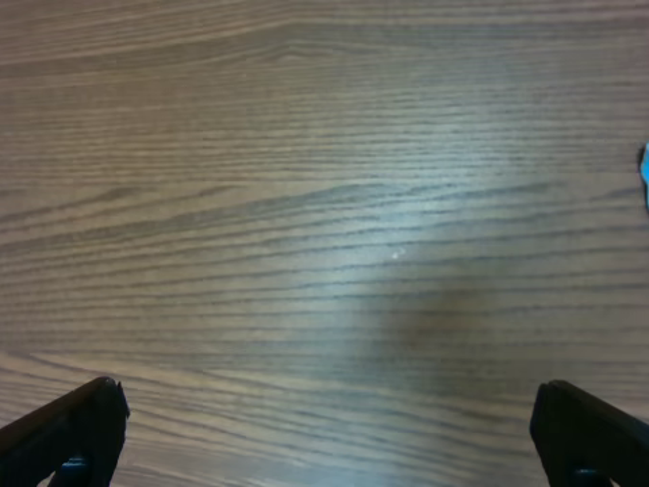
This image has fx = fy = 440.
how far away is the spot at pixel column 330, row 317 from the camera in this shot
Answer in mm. Roughly 267 mm.
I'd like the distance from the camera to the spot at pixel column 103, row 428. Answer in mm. It's roughly 87 mm from the lens.
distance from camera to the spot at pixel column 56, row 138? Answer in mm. Somewhere near 314 mm.
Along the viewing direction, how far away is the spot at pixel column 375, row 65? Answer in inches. I'd say 10.3 in.
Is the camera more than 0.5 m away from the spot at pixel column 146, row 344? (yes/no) No
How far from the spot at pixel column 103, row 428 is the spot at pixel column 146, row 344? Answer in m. Somewhere around 0.225 m.
